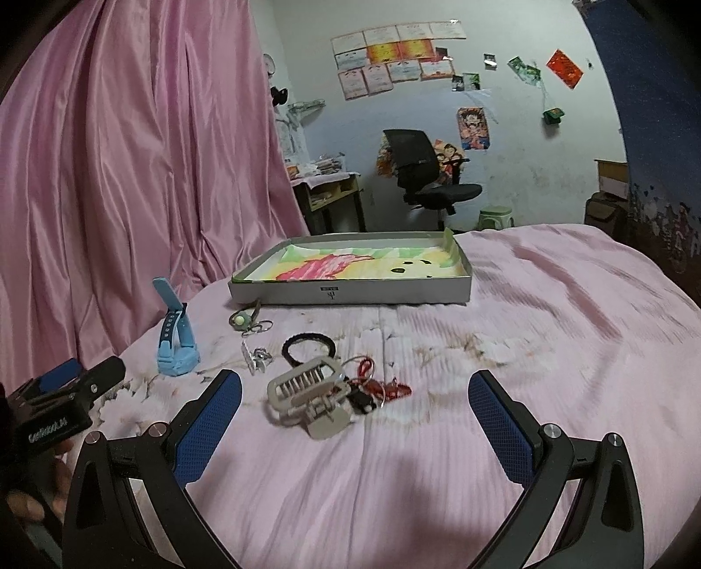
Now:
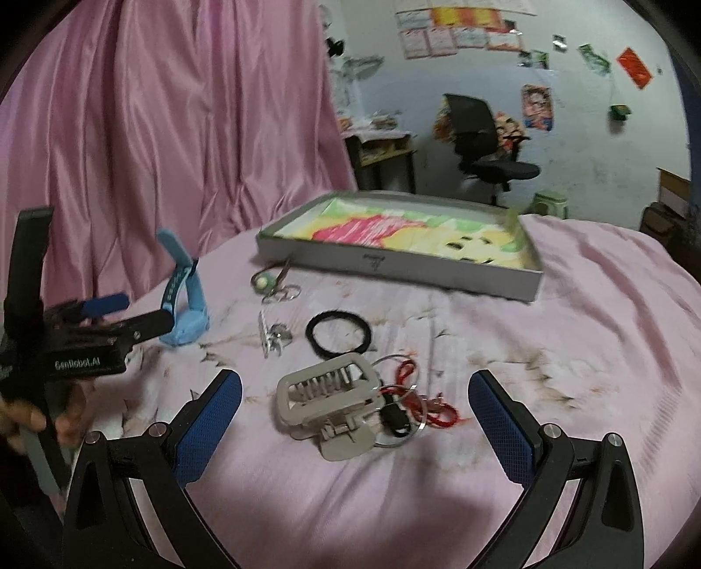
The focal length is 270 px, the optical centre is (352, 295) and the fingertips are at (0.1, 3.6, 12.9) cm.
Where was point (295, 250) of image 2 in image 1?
[263, 292]
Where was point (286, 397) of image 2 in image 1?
[275, 393]
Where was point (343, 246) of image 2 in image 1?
[303, 281]
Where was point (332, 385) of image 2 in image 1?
[309, 383]
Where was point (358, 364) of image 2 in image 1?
[327, 363]
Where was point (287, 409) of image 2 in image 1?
[277, 401]
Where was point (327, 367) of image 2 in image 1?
[303, 368]
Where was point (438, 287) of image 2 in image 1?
[385, 304]
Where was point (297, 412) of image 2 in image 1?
[285, 403]
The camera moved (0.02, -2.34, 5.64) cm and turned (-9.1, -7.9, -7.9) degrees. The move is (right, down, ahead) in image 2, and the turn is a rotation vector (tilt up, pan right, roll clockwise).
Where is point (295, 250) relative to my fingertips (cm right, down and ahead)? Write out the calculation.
In image 1: (263, 292)
Lens distortion: too large to triangulate
Depth ≈ 31.0 cm
Right of the camera ≈ -6.8 cm
Down from the camera ≈ -5.3 cm
From the fingertips = (right, down, depth) - fingertips = (-6.8, -5.3, 31.0) - (0.1, 3.6, 12.9) = (-6.9, -8.9, 18.1) cm
Between the fingers? no
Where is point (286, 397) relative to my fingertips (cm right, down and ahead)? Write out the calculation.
In image 1: (275, 393)
Lens distortion: small
With the camera's turn undone = (275, 393) rotated by (9.1, 7.9, 7.9) degrees = (307, 337)
Disparity in y = 337 - 397 = -60 px
Pixels from centre = 337 - 295 = 42 px
Depth = (focal length × move down - pixels from centre × move ahead) / disparity = (270 × (-2.34) - 42 × 5.64) / (-60) = (-631.8 - 236.88) / (-60) = -868.68 / (-60) = 14.5 cm
Right of the camera ≈ -3.8 cm
Down from the camera ≈ 5.9 cm
From the fingertips = (right, down, depth) - fingertips = (-3.8, 5.9, 14.5) - (0.1, 3.6, 12.9) = (-3.9, 2.3, 1.6) cm
Between the fingers? no
